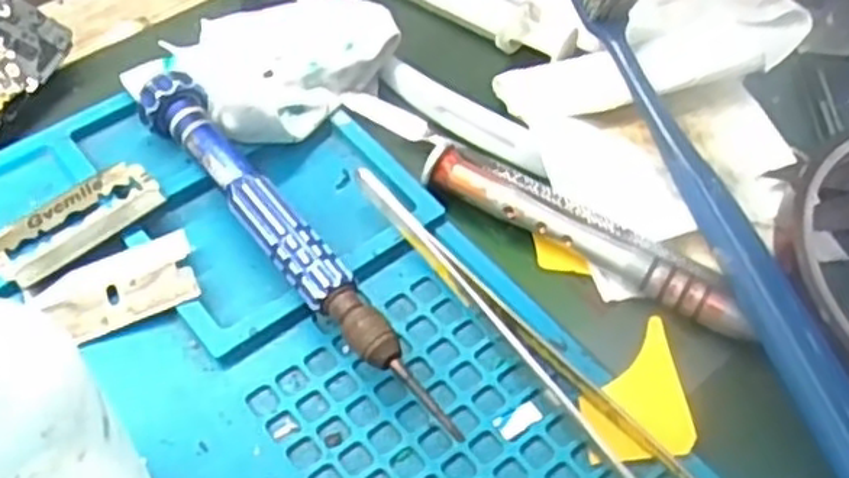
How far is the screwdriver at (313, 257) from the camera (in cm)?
21.3
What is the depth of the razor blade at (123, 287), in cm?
20.9
